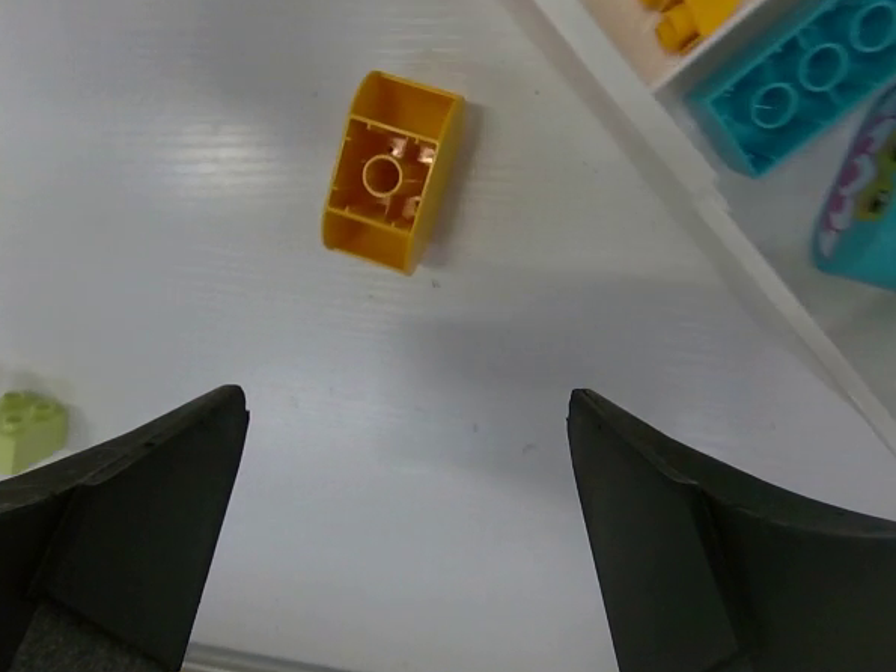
**Question:** Which direction, right or left from the camera's perspective, does the orange lego at <402, 134> travel if someone pushes it directly away from the lime green lego at <3, 436>?
**Answer:** right

**Question:** Looking from the camera, on which side of the orange lego at <402, 134> would you find the lime green lego at <3, 436>, right or left?
**Answer:** left

